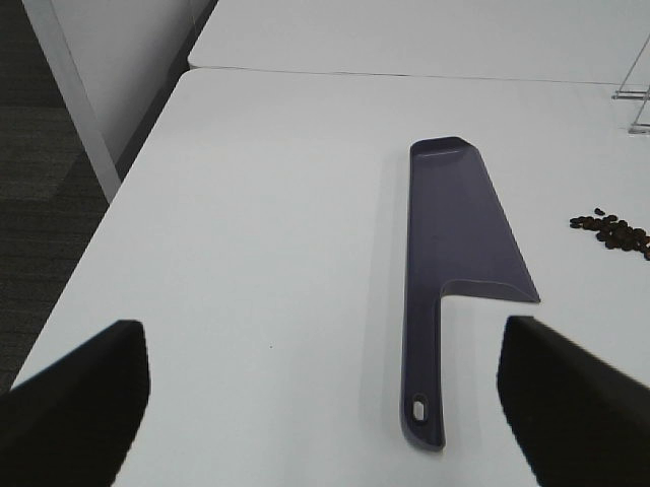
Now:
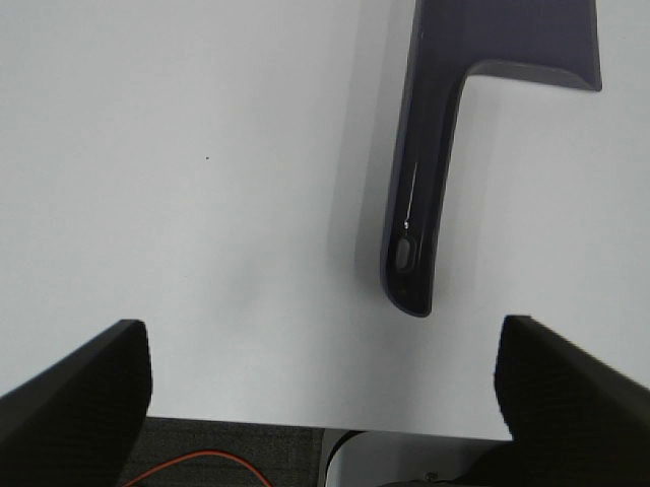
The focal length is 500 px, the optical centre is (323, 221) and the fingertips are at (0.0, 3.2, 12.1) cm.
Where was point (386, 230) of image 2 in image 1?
[402, 393]
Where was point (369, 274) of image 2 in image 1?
[393, 429]
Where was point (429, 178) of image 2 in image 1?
[429, 357]
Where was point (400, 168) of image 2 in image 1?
[407, 353]
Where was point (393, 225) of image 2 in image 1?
[407, 387]
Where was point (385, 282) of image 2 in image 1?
[406, 426]
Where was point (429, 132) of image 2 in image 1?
[424, 328]
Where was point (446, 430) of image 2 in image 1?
out of view
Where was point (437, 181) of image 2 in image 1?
[435, 359]
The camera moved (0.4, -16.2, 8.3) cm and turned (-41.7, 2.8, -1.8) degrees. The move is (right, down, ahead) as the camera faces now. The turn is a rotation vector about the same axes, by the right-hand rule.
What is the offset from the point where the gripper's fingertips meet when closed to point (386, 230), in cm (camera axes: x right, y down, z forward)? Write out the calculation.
Same point in image 1: (402, 393)
Lens distortion: small
Without the rotation = (402, 393) rotated by (41.7, -2.8, 1.8) degrees = (378, 14)
Parallax in y = 14 − 230 = -216 px
Pixels from centre = 14 − 221 = -207 px
Depth = (focal length × move down − pixels from centre × move ahead) ÷ parallax = (500 × (-16.2) − (-207) × 8.3) ÷ (-216) = (-8100 − (-1718.1)) ÷ (-216) = -6381.9 ÷ (-216) = 29.5 cm
Right of the camera = (x − centre x) × depth ÷ focal length = (386 − 323) × 29.5 ÷ 500 = 3.7 cm
Down from the camera = (y − centre y) × depth ÷ focal length = (230 − 221) × 29.5 ÷ 500 = 0.5 cm
Offset = (right, down, depth) − fingertips = (3.7, 0.5, 29.5) − (0.0, 3.2, 12.1) = (3.7, -2.7, 17.4) cm
Between the fingers? no
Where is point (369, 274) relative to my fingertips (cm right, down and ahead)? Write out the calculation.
Same point in image 1: (393, 429)
Lens distortion: small
Without the rotation = (393, 429) rotated by (41.7, -2.8, 1.8) degrees = (365, 49)
Parallax in y = 49 − 274 = -225 px
Pixels from centre = 49 − 221 = -172 px
Depth = (focal length × move down − pixels from centre × move ahead) ÷ parallax = (500 × (-16.2) − (-172) × 8.3) ÷ (-225) = (-8100 − (-1427.6)) ÷ (-225) = -6672.4 ÷ (-225) = 29.7 cm
Right of the camera = (x − centre x) × depth ÷ focal length = (369 − 323) × 29.7 ÷ 500 = 2.7 cm
Down from the camera = (y − centre y) × depth ÷ focal length = (274 − 221) × 29.7 ÷ 500 = 3.1 cm
Offset = (right, down, depth) − fingertips = (2.7, 3.1, 29.7) − (0.0, 3.2, 12.1) = (2.7, -0.1, 17.6) cm
Between the fingers? no
